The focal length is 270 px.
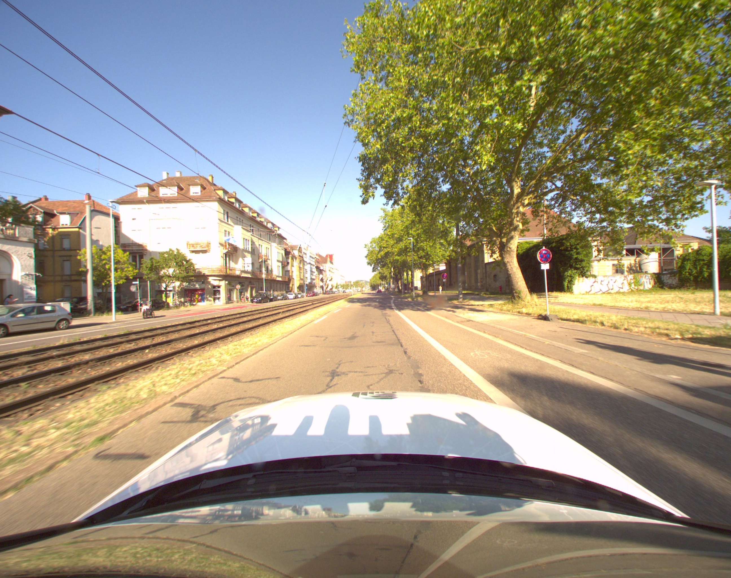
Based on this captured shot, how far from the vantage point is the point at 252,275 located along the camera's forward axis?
52486 millimetres

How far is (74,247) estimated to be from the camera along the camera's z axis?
4021cm

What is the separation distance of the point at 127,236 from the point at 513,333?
52002mm

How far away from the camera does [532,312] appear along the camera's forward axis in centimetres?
1302

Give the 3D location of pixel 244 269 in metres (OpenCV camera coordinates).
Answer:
(-21.70, -3.07, 46.94)

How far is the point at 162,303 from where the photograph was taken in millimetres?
34386

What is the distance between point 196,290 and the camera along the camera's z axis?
4080cm

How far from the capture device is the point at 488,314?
47.3 feet

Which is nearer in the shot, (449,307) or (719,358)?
(719,358)

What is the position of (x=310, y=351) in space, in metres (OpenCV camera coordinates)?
(-1.51, 1.58, 6.84)

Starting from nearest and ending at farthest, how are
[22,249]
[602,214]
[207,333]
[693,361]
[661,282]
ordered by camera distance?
[693,361] → [207,333] → [602,214] → [22,249] → [661,282]

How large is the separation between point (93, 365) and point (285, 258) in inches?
2956

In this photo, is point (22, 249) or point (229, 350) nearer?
point (229, 350)

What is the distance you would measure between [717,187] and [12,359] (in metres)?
24.6

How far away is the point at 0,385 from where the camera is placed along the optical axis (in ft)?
15.7

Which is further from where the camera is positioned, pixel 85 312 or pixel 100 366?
pixel 85 312

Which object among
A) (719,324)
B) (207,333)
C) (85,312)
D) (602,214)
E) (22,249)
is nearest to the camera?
(719,324)

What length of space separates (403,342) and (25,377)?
7912 millimetres

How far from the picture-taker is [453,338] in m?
8.45

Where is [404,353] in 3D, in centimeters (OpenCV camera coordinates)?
(81, 156, 654)

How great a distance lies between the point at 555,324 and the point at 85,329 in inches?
911

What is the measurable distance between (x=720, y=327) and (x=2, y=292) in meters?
35.7

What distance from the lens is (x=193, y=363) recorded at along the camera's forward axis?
5.76 metres
